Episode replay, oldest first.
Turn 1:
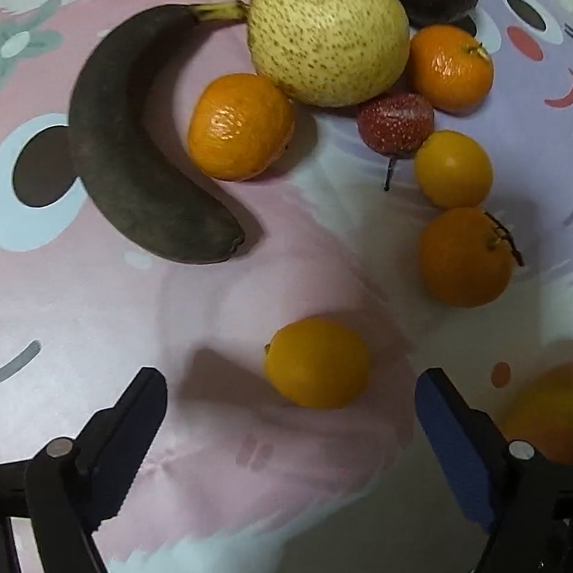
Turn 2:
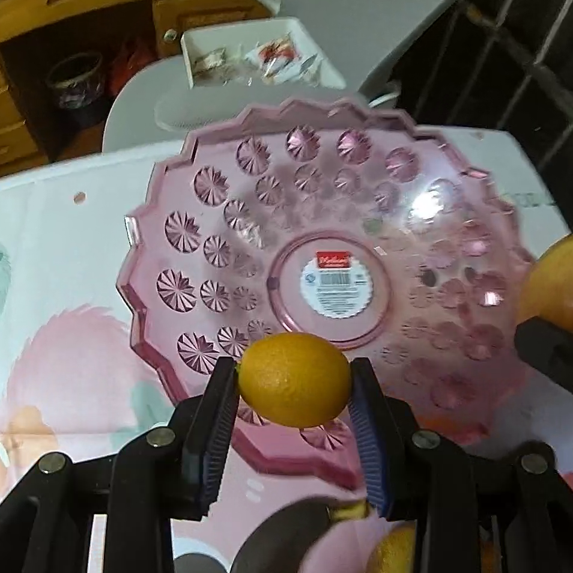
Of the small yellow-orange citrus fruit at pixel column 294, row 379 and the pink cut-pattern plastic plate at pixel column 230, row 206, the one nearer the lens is the small yellow-orange citrus fruit.
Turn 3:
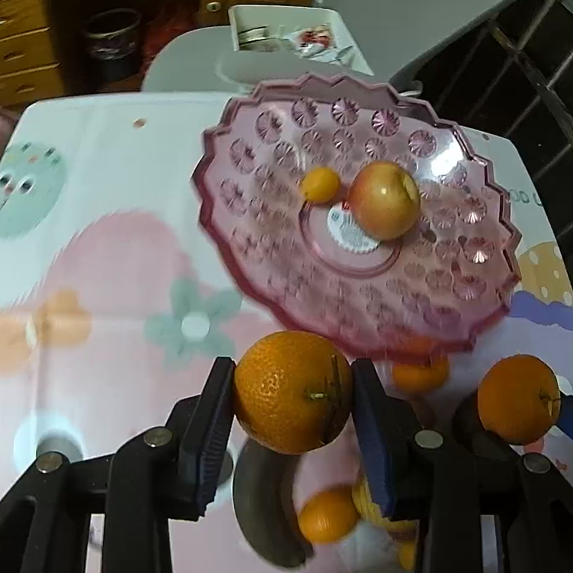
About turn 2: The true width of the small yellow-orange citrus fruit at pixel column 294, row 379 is thirty-four millimetres.
